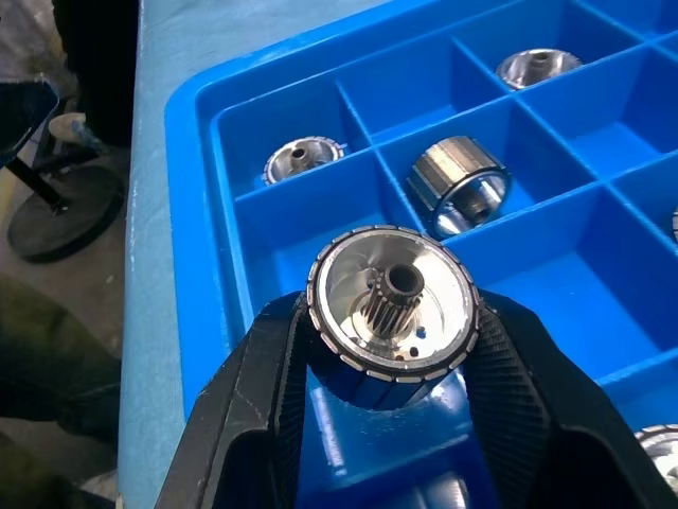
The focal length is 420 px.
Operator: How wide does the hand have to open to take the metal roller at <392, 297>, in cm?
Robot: 3.4 cm
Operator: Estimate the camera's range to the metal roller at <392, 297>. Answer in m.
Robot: 0.080 m
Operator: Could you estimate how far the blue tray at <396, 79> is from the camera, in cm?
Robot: 18.6 cm
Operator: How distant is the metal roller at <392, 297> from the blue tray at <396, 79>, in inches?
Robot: 5.4 in
